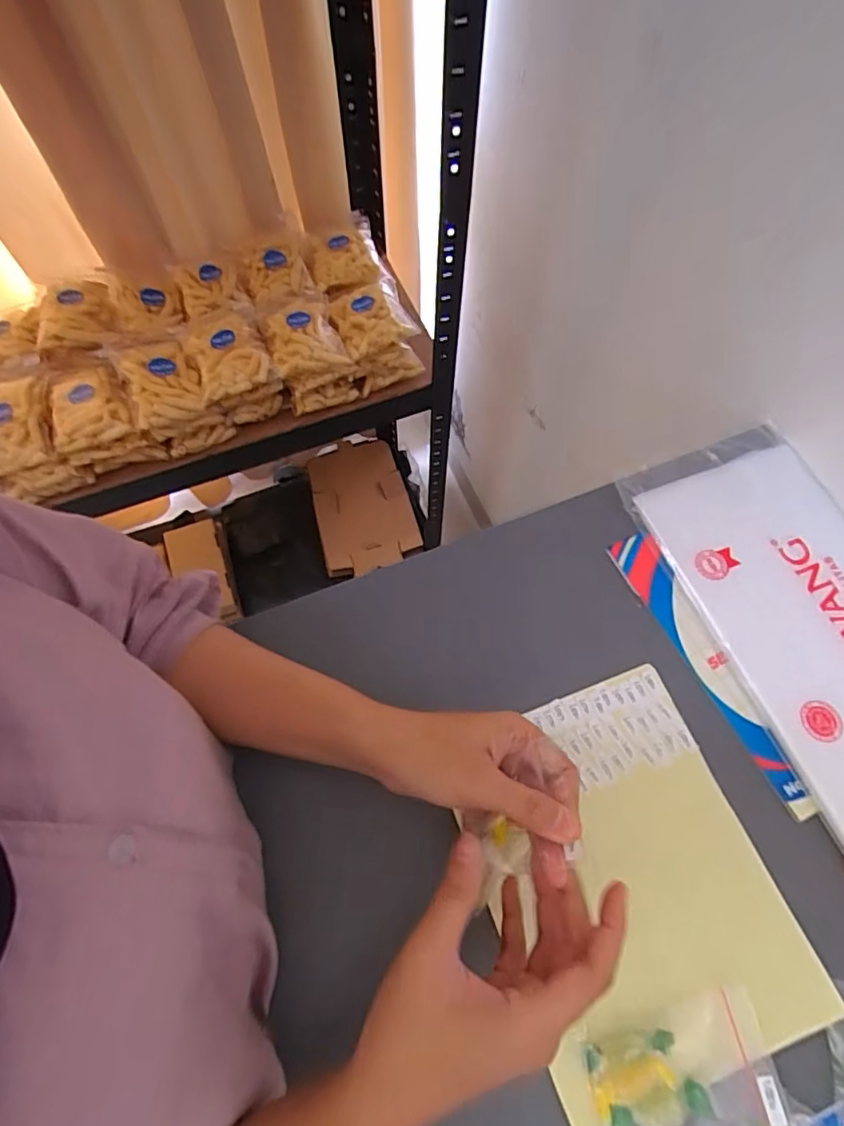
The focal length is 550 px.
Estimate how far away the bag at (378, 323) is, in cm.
67.6
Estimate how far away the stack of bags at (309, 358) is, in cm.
68.3
